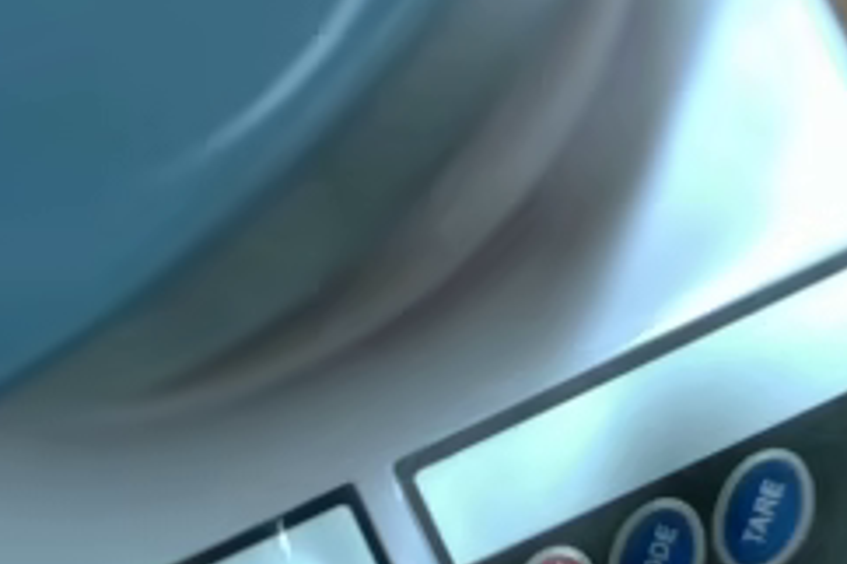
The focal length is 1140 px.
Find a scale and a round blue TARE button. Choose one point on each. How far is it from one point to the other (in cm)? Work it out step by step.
Scale: pixel (656, 506), depth ~ 14.0 cm
Round blue TARE button: pixel (764, 513), depth ~ 13.8 cm
Offset across the image ~ 1.3 cm
Depth offset = 14.0 - 13.8 = 0.2 cm
Straight-line distance = sqrt(offset across the image**2 + depth offset**2) = sqrt(1.3**2 + 0.2**2) = 1.3 cm
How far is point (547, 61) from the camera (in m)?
0.134
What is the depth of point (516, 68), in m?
0.130
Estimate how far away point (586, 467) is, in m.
0.140
